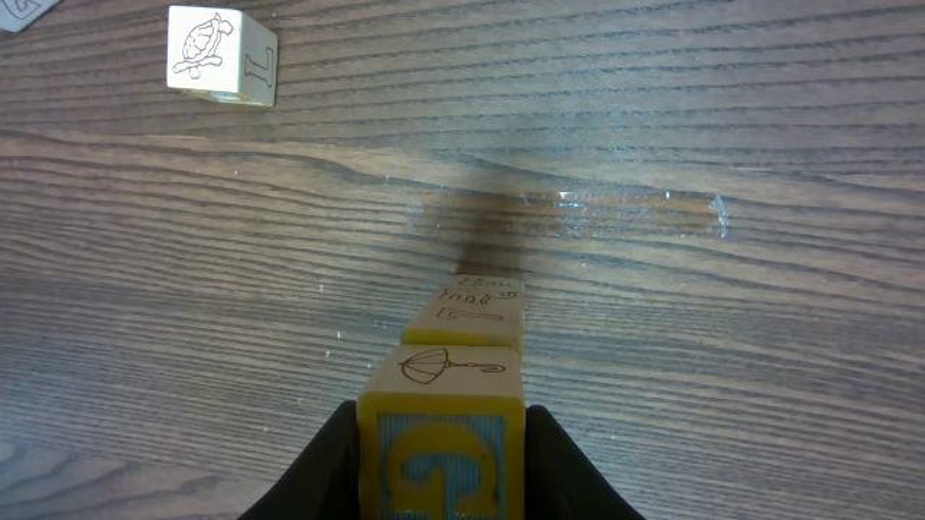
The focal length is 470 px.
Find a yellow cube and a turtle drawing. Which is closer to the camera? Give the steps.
Yellow cube: pixel (441, 416), depth: about 8.1 cm
Turtle drawing: pixel (204, 38), depth: about 17.7 cm
Compare the depths: 8.1 < 17.7
Answer: yellow cube
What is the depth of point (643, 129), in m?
0.187
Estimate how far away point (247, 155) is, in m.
0.210
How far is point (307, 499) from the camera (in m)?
0.061
